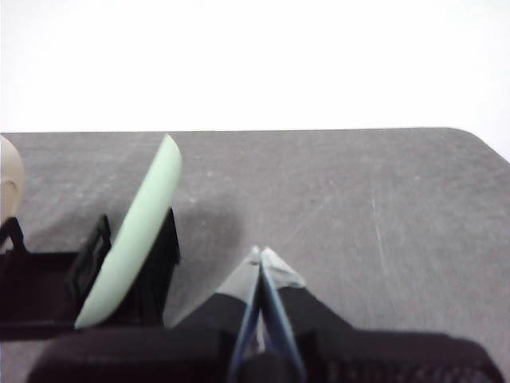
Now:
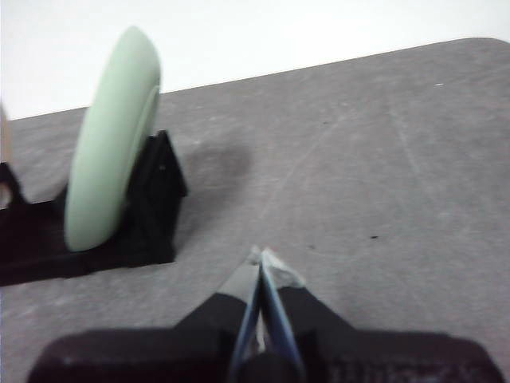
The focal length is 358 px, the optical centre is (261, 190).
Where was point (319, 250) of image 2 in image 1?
hidden
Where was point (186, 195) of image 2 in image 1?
[178, 262]
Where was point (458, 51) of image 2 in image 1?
[438, 141]
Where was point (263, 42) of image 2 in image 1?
[265, 102]
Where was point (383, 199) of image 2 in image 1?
[355, 302]
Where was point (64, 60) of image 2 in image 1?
[72, 87]
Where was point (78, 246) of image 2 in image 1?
[82, 327]
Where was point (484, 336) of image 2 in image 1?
out of view
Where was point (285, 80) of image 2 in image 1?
[280, 142]
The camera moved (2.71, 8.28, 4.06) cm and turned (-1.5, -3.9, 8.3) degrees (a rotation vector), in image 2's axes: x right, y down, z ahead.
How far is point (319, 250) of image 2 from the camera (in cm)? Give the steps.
In image 1: hidden, so can't triangulate
Estimated depth ≈ 29.8 cm
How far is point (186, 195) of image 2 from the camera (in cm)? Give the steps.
In image 1: (178, 262)
Lens distortion: small
Without the rotation = (178, 262) rotated by (1.5, 3.9, -8.3) degrees = (214, 261)
Shift in y = 261 − 195 = 66 px
Pixels from centre = 261 − 190 = 71 px
Depth = (focal length × move down − pixels from centre × move ahead) ÷ shift = (358 × 8.28 − 71 × 4.06) ÷ 66 = (2964.24 − 288.26) ÷ 66 = 2675.98 ÷ 66 = 40.5 cm
